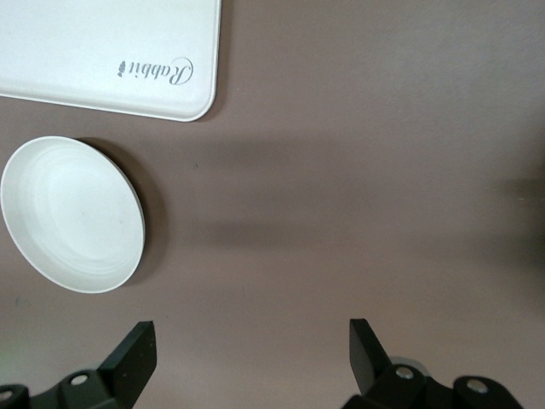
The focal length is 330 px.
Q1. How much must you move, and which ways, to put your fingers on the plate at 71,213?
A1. Shift 23.9 centimeters left, 2.2 centimeters up and 24.9 centimeters forward.

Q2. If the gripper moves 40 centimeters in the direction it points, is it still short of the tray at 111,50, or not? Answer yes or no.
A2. No.

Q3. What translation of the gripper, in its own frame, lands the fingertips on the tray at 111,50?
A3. The fingertips will meet the tray at 111,50 after a gripper-frame move of 15.2 centimeters left, 19.6 centimeters up and 19.1 centimeters forward.

